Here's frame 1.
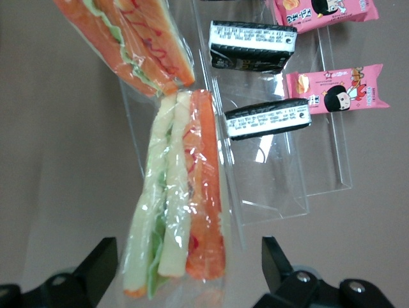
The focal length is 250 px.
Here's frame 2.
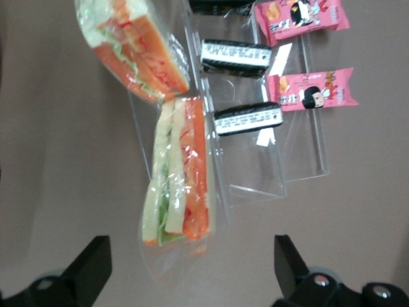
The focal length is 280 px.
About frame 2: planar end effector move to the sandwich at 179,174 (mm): 18 to the left, then 17 up
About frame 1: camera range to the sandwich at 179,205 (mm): 135
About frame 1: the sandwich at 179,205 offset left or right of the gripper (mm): 6 to the left
